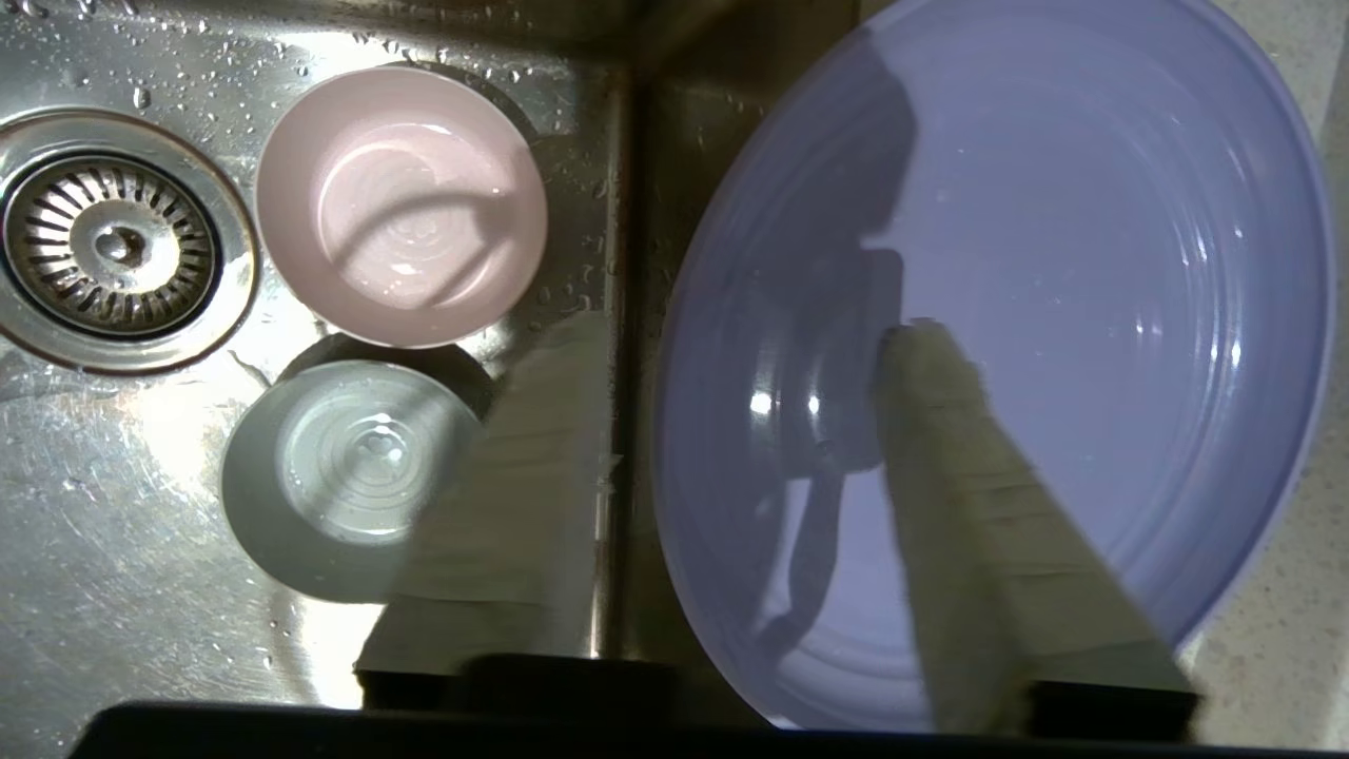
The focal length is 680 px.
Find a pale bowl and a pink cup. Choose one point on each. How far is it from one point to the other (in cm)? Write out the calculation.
Pale bowl: pixel (349, 473), depth ≈ 35.2 cm
Pink cup: pixel (399, 206), depth ≈ 32.8 cm
Difference across the image ≈ 13.8 cm
Depth difference = 35.2 - 32.8 = 2.4 cm
Total distance = √(difference across the image² + depth difference²) = √(13.8² + 2.4²) = 14.0 cm
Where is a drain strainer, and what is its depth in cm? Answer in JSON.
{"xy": [110, 244], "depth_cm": 32.1}
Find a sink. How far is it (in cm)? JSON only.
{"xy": [106, 591], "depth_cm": 34.2}
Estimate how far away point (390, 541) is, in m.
0.359
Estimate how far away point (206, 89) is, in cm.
31.5
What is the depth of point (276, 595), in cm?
36.0
